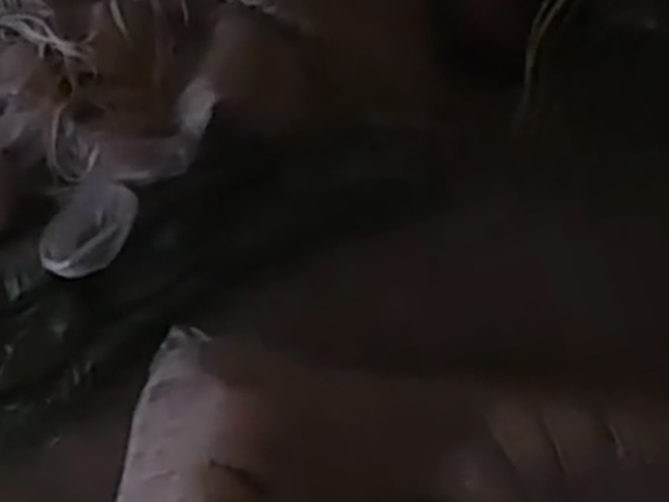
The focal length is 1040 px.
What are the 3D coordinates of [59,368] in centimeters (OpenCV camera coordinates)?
(-28.9, 12.4, 107.5)

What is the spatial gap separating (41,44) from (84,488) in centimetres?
53.7

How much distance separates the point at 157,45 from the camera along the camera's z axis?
1276 mm

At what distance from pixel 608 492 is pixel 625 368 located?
50.3cm

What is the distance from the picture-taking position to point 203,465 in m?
0.772

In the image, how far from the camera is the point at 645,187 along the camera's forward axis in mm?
1241

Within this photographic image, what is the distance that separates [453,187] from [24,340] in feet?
1.859

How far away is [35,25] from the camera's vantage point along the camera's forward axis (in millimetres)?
1246

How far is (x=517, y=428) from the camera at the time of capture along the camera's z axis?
32.73 inches

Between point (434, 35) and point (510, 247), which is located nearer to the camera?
point (510, 247)

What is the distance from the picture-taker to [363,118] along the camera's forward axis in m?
1.310

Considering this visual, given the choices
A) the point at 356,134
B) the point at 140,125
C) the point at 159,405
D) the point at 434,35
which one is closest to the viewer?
the point at 159,405

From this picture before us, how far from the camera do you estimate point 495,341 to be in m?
1.348

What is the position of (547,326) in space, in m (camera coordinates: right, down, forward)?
(0.259, 0.091, 1.326)

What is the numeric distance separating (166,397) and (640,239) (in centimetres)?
62.6

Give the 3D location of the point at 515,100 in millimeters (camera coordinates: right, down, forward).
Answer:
(223, -188, 1320)

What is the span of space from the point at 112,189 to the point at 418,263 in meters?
0.417

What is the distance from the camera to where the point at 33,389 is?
1.056m

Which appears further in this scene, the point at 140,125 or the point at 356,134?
the point at 356,134

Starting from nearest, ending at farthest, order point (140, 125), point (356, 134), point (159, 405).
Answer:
point (159, 405), point (140, 125), point (356, 134)

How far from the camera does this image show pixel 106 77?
3.948 ft

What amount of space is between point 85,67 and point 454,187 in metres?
0.483

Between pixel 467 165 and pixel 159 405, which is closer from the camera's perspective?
pixel 159 405
